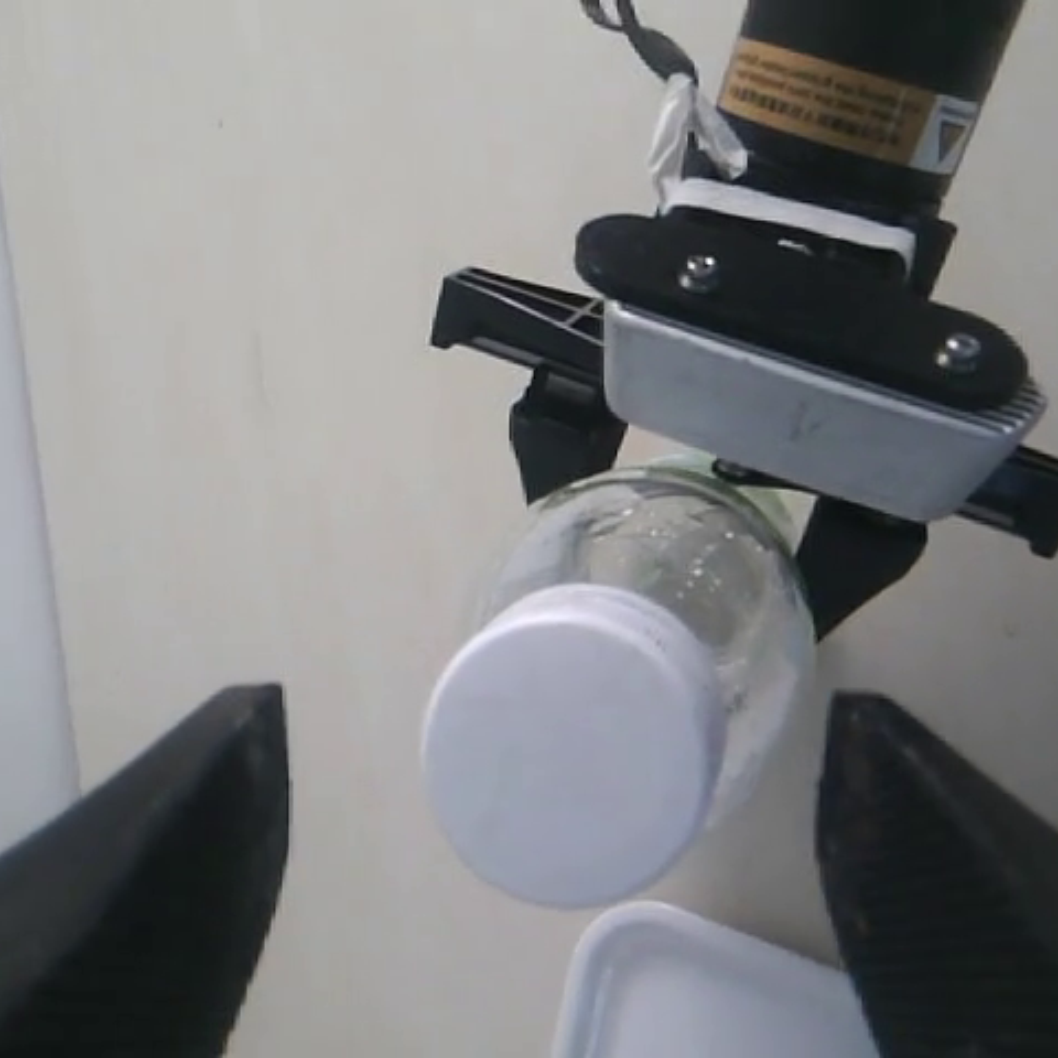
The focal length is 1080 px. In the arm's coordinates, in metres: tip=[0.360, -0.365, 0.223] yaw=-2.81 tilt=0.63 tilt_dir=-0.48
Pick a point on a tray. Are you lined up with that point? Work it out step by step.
Tray: at (713, 995)
Going straight down, the gripper lands at: (633, 745)
Gap right in the image: about -0.067 m, after correcting for the viewing angle (in raw pixels, the point is right of the landing spot)
Gap up in the image: about -0.115 m
Image right, in the arm's axes = (cos(yaw), sin(yaw)) = (cos(-2.81), sin(-2.81)) = (-0.946, -0.326)
Image up, in the arm's axes = (-sin(yaw), cos(yaw)) = (0.326, -0.946)
Move = gap right * image right + gap up * image up = -0.067 * (-0.946, -0.326) + (-0.115) * (0.326, -0.946) = (0.026, 0.131) m
Target = tip + move = (0.360, -0.365) + (0.026, 0.131) = (0.386, -0.234) m
Length of the move = sqrt(0.026^2 + 0.131^2) = 0.134 m
Lined up (within 0.02 m)? 0.134 >= 0.02, so no
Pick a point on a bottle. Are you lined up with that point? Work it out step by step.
Bottle: at (702, 563)
Going straight down, the gripper lands at: (633, 745)
Gap right in the image: about -0.008 m, after correcting for the viewing angle (in raw pixels, the point is right of the landing spot)
Gap up in the image: about 0.024 m
Image right, in the arm's axes = (cos(yaw), sin(yaw)) = (cos(-2.81), sin(-2.81)) = (-0.946, -0.326)
Image up, in the arm's axes = (-sin(yaw), cos(yaw)) = (0.326, -0.946)
Move = gap right * image right + gap up * image up = -0.008 * (-0.946, -0.326) + 0.024 * (0.326, -0.946) = (0.015, -0.020) m
Target = tip + move = (0.360, -0.365) + (0.015, -0.020) = (0.375, -0.385) m
Length of the move = sqrt(0.015^2 + (-0.020)^2) = 0.025 m
Lined up (within 0.02 m)? 0.025 >= 0.02, so no
